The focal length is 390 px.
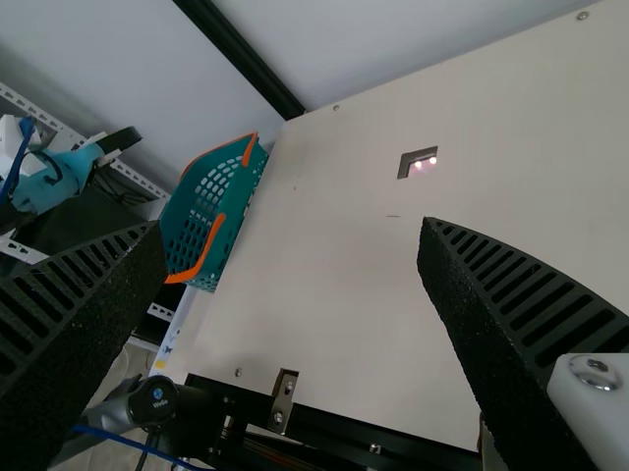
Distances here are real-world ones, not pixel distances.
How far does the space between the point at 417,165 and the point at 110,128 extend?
3.663 ft

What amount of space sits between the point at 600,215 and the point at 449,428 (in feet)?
0.889

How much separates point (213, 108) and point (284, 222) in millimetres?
502

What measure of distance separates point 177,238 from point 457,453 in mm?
790

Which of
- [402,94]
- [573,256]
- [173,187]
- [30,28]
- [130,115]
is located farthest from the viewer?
[173,187]

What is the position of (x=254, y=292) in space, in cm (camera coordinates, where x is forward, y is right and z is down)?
(68.9, -10.9, 10.3)

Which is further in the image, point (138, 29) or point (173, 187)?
point (173, 187)

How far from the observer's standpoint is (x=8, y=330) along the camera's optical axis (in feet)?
0.228

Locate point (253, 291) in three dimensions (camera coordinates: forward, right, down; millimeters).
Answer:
(692, -111, 102)

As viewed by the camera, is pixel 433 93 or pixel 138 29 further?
pixel 138 29

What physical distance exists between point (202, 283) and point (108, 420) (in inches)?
14.72

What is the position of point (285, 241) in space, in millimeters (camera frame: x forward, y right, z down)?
(707, -54, 12)

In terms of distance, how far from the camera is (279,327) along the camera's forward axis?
1.990 feet

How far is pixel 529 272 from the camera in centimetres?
8.6

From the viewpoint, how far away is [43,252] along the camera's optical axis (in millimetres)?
1110

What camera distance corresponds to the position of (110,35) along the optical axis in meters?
0.917

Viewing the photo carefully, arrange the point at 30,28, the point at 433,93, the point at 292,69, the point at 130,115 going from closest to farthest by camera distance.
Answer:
the point at 433,93 → the point at 292,69 → the point at 30,28 → the point at 130,115

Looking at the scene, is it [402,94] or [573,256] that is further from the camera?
[402,94]

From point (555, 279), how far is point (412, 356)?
39.7 centimetres

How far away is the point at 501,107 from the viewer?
55.1 cm

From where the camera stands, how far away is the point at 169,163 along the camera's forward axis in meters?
1.388

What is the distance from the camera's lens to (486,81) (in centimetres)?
59.4

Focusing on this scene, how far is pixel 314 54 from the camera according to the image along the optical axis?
805 millimetres
